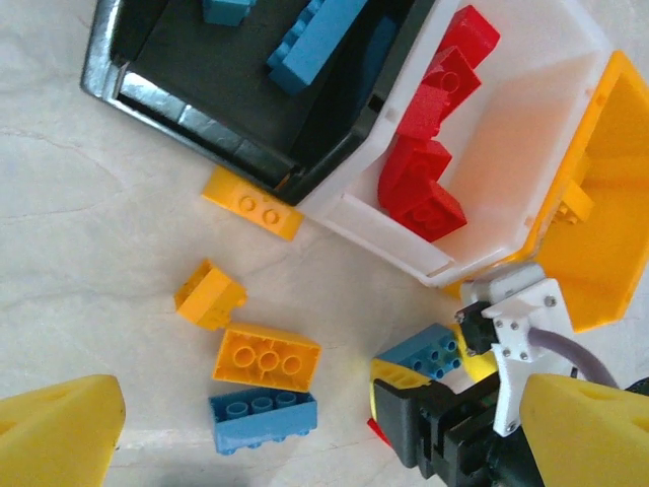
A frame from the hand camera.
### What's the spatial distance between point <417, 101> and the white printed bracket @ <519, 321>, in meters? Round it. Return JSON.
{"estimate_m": 0.13}

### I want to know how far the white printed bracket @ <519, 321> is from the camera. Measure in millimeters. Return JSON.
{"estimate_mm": 183}

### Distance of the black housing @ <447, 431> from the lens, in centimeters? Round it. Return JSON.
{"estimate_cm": 21}

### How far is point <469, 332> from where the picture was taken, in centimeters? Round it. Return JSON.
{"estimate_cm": 21}

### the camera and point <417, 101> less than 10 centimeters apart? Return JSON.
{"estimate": false}

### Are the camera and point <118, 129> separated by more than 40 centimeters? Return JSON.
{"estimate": false}

